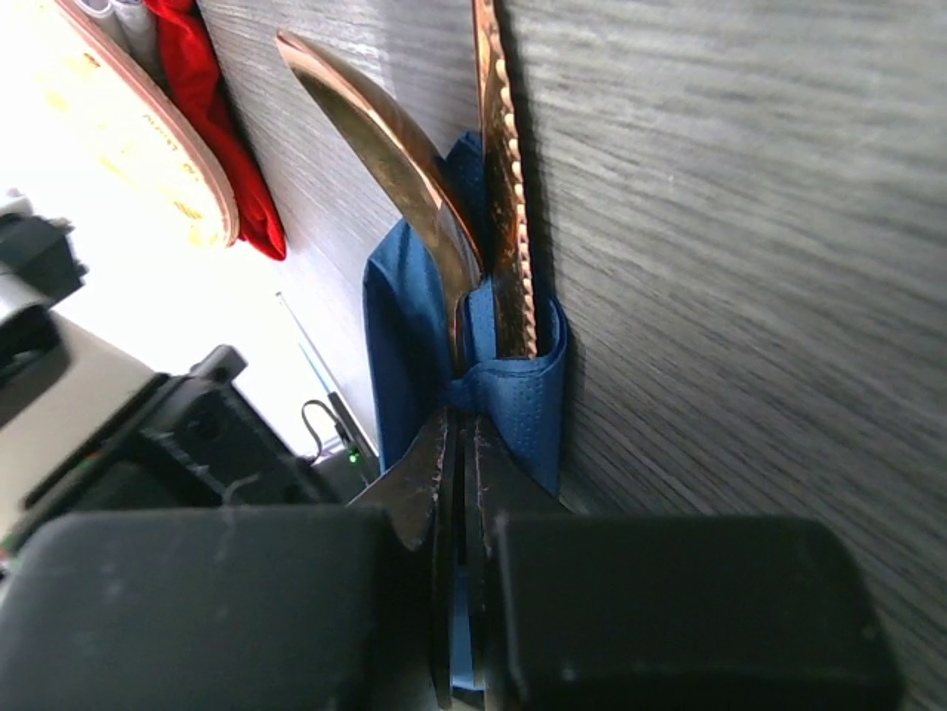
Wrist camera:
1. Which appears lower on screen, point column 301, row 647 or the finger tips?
point column 301, row 647
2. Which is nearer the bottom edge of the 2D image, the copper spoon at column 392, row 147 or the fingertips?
the fingertips
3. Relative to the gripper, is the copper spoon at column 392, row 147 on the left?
yes
